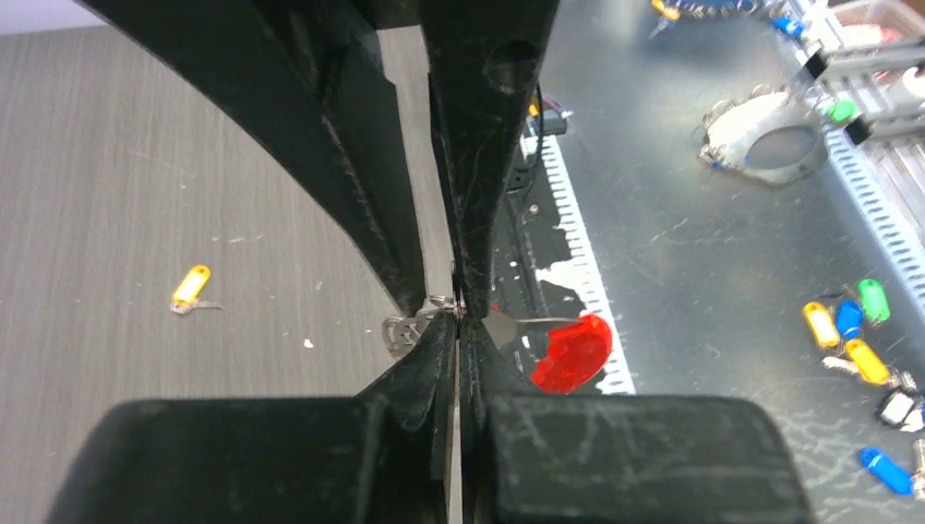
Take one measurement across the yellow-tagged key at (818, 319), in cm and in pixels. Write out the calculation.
Real span ≈ 4.9 cm
Endpoints: (810, 303), (832, 347)
Span in the image = √((832 - 810)² + (347 - 303)²) = 49 px
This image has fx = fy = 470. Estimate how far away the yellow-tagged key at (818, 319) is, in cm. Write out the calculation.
Depth = focal length · real span / span in the image = 470 · 4.9 / 49 = 47.0 cm
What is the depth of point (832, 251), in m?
0.535
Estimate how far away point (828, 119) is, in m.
0.608
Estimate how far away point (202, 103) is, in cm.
61.3
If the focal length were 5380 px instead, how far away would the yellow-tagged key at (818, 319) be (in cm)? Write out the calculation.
Depth = focal length · real span / span in the image = 5380 · 4.9 / 49 = 538.0 cm
